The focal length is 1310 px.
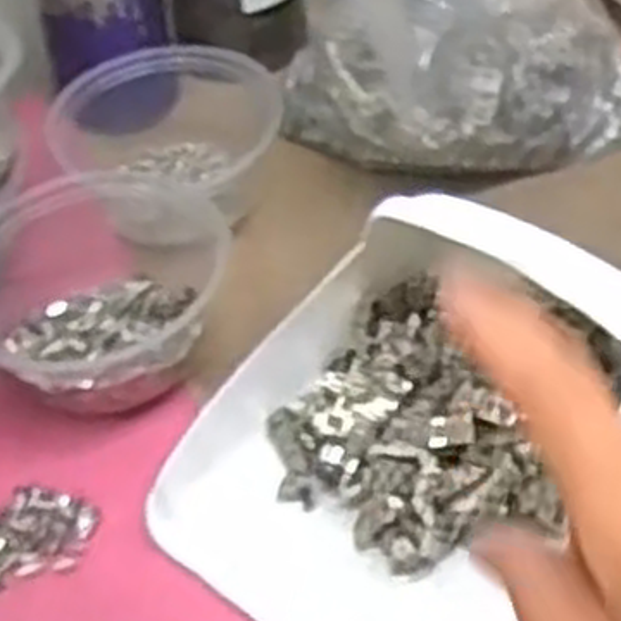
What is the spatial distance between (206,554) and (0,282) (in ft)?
0.585

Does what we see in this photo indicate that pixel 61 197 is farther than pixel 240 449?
Yes

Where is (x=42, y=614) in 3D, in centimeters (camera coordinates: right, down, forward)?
(-9.9, 11.2, 50.4)

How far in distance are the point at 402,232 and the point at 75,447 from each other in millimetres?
162

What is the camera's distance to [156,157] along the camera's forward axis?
68.6cm

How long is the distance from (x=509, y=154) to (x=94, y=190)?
0.204m

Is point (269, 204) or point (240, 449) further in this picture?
point (269, 204)

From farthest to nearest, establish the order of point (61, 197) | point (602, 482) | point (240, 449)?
1. point (61, 197)
2. point (240, 449)
3. point (602, 482)

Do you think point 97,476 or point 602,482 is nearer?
point 602,482

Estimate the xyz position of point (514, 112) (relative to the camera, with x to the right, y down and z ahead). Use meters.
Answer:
(0.100, -0.097, 0.632)

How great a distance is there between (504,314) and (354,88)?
361 millimetres

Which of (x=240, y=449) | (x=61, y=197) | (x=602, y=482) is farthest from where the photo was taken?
(x=61, y=197)

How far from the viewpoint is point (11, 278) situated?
62.1cm

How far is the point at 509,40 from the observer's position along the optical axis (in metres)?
0.645

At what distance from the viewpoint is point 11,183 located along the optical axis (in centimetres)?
59.9

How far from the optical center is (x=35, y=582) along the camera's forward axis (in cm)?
51.3

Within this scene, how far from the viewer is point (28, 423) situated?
0.564 meters

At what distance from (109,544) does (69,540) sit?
15mm

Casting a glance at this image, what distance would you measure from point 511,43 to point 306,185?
0.414 ft

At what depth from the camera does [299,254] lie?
65.1 cm

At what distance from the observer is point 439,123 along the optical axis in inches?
24.53

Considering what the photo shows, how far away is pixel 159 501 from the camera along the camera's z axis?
0.524 meters

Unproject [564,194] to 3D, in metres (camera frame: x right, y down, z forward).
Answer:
(0.126, -0.058, 0.641)
